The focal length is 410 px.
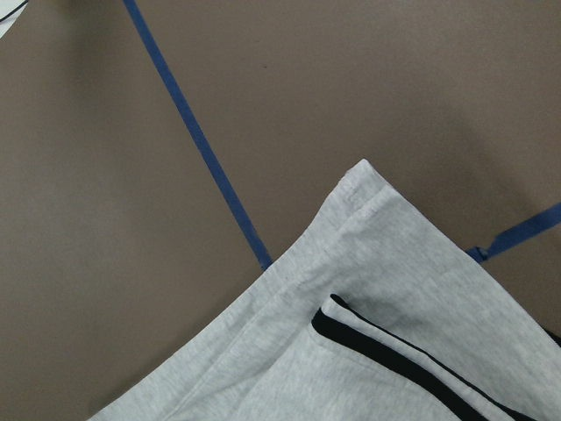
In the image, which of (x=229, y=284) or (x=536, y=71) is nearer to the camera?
(x=536, y=71)

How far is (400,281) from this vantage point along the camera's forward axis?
252mm

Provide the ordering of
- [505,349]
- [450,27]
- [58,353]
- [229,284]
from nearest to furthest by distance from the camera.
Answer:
[505,349] < [450,27] < [229,284] < [58,353]

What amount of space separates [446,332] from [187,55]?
0.276 metres

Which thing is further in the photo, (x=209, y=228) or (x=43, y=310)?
(x=43, y=310)

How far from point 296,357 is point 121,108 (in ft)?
0.820

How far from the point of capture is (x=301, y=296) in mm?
277

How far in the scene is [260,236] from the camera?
0.968 ft

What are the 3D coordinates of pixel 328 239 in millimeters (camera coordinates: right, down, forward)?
(30, 19, 265)

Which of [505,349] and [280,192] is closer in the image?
[505,349]

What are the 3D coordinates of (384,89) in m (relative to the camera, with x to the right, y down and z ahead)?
(0.067, -0.079, 0.265)

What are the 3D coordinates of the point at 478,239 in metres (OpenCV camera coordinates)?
(0.117, 0.018, 0.241)

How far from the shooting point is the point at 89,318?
35.3 cm

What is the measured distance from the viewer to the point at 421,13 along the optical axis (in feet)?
0.841

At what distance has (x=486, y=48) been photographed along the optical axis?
0.793ft

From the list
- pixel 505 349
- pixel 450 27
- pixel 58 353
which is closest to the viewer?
pixel 505 349

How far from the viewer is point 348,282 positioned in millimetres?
266

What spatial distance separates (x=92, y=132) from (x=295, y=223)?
20.8cm

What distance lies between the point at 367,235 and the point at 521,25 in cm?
15.1

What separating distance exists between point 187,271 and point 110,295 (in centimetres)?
8.0

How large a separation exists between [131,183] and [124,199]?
1.5 cm

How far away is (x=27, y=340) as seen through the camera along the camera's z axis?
1.250ft

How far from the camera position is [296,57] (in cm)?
29.0
